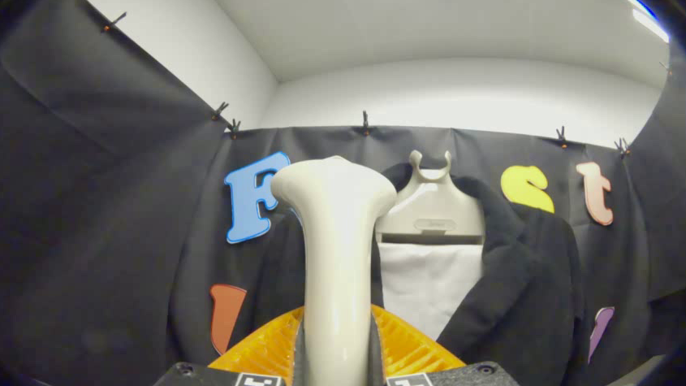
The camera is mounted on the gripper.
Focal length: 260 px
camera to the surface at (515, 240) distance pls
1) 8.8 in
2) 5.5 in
1
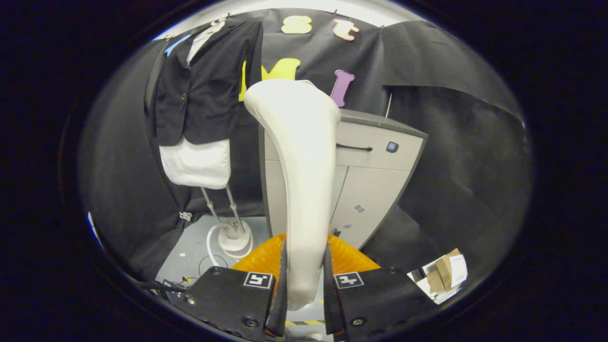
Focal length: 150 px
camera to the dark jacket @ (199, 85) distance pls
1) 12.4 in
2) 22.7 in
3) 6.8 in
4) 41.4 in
1
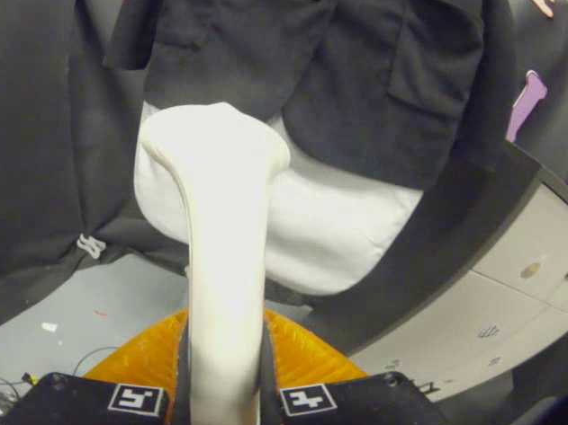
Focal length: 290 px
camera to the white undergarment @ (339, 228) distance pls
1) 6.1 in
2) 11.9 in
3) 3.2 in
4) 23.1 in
2
